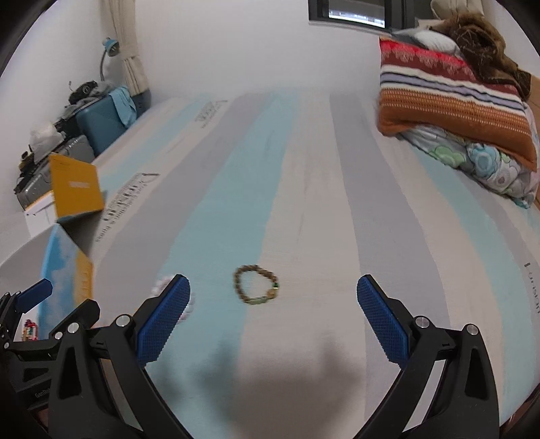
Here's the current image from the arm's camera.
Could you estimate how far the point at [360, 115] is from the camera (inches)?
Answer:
28.6
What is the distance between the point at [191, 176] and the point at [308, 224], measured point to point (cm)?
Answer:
31.0
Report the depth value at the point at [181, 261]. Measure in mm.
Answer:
293
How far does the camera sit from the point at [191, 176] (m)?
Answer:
0.470
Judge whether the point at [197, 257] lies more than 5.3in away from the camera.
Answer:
yes
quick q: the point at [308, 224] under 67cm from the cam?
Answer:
yes
